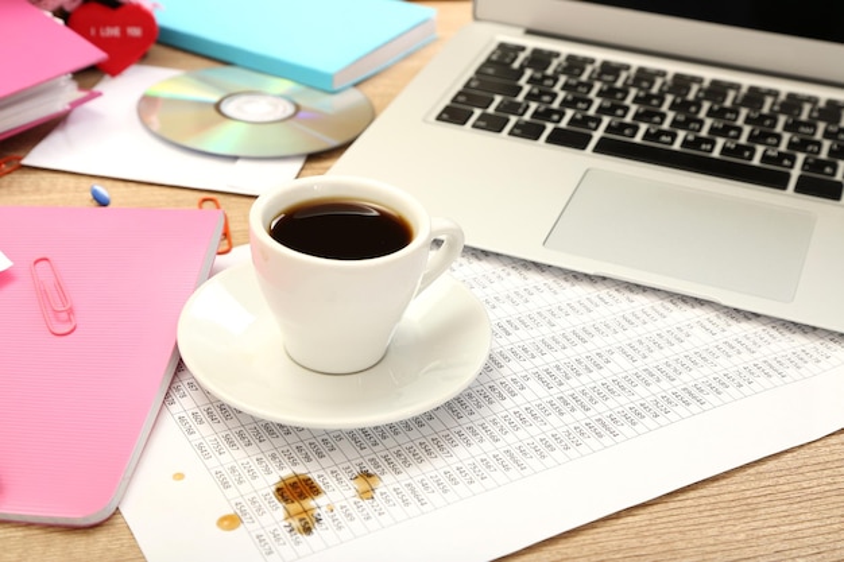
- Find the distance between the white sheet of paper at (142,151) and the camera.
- Looking through the camera, the white sheet of paper at (142,151) is about 73.9 centimetres away.
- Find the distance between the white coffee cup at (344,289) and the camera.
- Looking through the camera, the white coffee cup at (344,289) is about 53.9 centimetres away.
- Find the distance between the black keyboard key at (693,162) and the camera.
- Looking through the camera, the black keyboard key at (693,162) is about 71.0 centimetres away.
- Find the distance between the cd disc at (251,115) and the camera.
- Looking through the camera, the cd disc at (251,115) is about 76.8 centimetres away.
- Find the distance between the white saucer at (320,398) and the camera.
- Looking through the camera, the white saucer at (320,398) is about 55.4 centimetres away.
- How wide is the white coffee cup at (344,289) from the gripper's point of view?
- The span of the white coffee cup at (344,289) from edge to edge is 7.5 centimetres.
